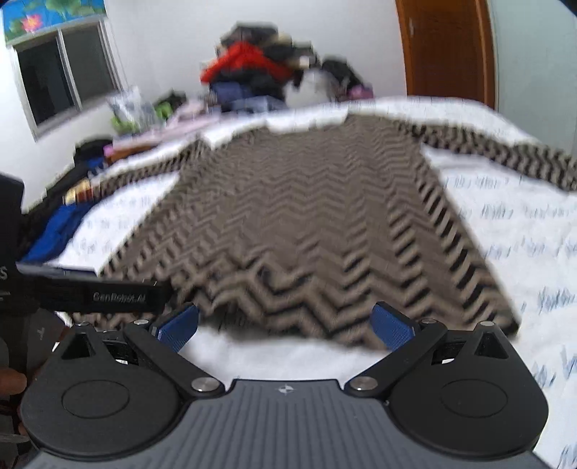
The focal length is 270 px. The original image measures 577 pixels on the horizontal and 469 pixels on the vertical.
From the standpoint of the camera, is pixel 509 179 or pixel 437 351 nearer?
pixel 437 351

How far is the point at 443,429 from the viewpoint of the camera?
37 mm

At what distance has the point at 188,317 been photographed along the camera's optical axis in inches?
4.41

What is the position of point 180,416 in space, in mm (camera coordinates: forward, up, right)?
(44, -36, -23)

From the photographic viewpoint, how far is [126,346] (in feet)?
0.24

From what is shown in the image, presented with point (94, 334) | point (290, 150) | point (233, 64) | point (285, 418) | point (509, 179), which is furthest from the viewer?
point (233, 64)

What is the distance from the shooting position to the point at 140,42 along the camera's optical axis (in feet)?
4.99

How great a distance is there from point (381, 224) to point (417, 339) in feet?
0.57

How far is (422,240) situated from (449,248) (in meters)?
0.02

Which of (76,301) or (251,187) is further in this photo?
(251,187)

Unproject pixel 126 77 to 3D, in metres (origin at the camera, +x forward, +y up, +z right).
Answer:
(1.604, 1.352, -1.334)

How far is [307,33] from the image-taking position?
143.4 cm

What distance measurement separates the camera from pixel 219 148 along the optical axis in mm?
483

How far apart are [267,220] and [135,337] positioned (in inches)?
9.03

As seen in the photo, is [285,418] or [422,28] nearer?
[285,418]

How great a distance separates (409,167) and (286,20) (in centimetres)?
185.2

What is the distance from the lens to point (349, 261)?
0.22m

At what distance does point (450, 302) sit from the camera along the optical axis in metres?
0.16

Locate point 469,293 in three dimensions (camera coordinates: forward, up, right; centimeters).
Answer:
(15.6, -3.6, 12.7)

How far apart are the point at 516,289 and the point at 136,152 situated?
32.28 inches

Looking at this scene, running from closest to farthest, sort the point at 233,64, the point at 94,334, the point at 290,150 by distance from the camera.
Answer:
the point at 94,334
the point at 290,150
the point at 233,64

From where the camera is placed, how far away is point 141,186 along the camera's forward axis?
526 millimetres

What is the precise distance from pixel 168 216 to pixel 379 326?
337mm
